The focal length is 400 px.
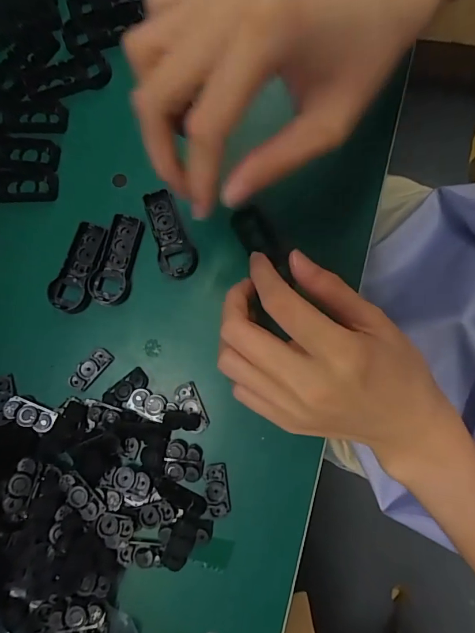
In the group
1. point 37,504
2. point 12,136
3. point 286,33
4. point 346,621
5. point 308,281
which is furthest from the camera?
point 346,621

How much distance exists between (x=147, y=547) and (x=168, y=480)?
1.42 inches

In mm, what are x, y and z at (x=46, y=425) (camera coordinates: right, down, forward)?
(-108, 62, 228)

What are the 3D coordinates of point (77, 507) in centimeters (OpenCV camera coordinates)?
(-8.4, 10.0, 21.1)

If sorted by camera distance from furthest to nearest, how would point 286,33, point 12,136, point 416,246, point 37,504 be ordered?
point 416,246 → point 12,136 → point 37,504 → point 286,33

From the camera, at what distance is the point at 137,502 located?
0.218 metres

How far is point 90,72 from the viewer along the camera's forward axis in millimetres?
264

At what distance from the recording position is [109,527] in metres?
0.215

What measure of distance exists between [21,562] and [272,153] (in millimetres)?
237

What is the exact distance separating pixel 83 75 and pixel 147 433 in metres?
0.232

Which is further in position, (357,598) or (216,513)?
(357,598)

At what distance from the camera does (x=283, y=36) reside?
5.28 inches

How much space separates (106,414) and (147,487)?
4.6 centimetres

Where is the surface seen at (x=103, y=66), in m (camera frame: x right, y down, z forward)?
(-0.089, -0.165, 0.265)

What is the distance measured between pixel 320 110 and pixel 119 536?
8.96 inches

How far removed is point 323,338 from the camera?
0.168 metres

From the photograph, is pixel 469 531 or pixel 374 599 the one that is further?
pixel 374 599

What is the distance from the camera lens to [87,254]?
24.8 centimetres

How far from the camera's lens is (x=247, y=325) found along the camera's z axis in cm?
18.4

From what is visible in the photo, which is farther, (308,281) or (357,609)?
(357,609)

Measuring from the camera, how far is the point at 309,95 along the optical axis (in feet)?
0.523

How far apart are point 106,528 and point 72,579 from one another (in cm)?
2.7

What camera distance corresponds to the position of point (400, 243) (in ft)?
1.332
